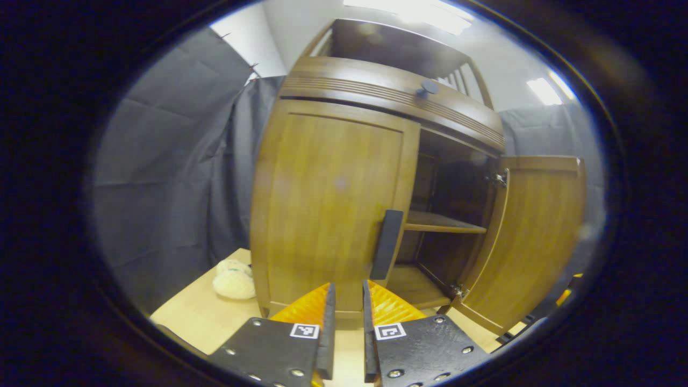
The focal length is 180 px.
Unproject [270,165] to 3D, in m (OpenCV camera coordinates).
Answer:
(-0.127, -0.060, 0.278)

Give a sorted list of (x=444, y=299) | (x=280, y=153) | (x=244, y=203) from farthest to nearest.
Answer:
(x=244, y=203), (x=444, y=299), (x=280, y=153)

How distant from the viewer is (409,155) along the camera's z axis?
305 millimetres

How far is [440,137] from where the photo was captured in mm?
338

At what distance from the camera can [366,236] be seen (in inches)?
12.40

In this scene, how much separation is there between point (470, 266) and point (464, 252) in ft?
0.199

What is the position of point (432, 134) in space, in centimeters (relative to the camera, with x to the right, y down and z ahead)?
(20.3, -16.1, 33.2)

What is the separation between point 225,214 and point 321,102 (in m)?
1.191

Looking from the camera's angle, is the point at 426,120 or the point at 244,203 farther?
the point at 244,203

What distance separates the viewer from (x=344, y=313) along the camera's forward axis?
331 mm

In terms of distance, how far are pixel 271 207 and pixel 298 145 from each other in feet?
0.436

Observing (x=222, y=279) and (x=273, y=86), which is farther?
(x=273, y=86)

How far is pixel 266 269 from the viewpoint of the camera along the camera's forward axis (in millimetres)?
306

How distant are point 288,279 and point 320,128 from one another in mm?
346

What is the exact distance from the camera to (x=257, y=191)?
281 millimetres

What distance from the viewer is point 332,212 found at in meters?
0.303

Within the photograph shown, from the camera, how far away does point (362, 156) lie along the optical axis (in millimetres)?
296

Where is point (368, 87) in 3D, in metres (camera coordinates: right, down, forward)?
(0.052, -0.255, 0.286)

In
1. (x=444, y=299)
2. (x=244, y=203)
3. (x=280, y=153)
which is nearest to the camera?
(x=280, y=153)

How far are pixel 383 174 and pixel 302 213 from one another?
16.5cm

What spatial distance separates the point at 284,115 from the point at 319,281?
1.249 feet

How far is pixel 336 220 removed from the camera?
306mm
